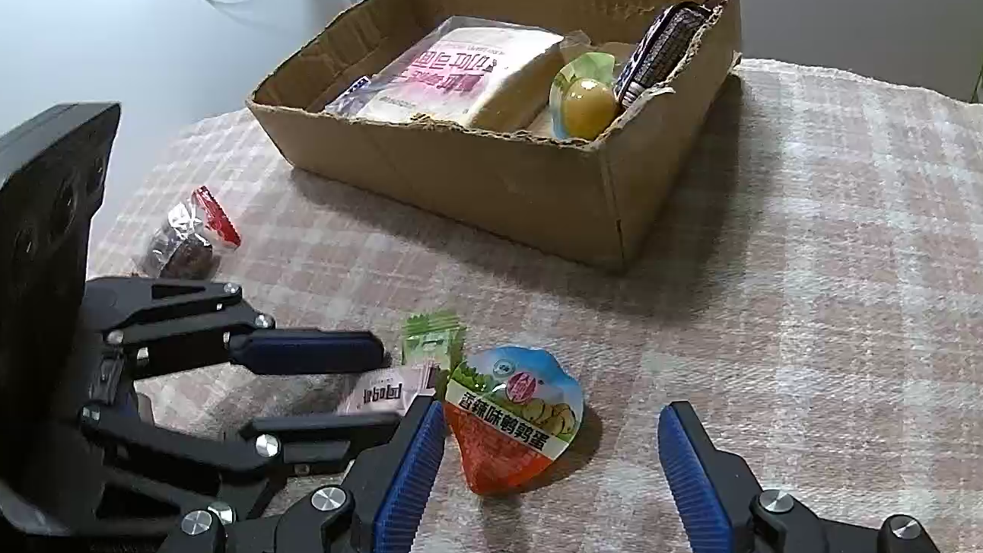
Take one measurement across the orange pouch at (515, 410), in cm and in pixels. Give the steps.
Real size ≈ 4.3 cm
Opposite edges: (495, 348), (537, 478)
Size in pixels = sqrt((537 - 495)^2 + (478 - 348)^2) = 137 px
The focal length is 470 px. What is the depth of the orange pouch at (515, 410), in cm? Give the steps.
Depth = focal length * real size / size in pixels = 470 * 4.3 / 137 = 14.8 cm
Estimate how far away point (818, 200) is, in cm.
17.3
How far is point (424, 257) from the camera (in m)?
0.205
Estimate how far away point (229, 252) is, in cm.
25.2
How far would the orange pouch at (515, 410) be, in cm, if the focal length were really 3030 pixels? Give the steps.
Depth = focal length * real size / size in pixels = 3030 * 4.3 / 137 = 95.1 cm
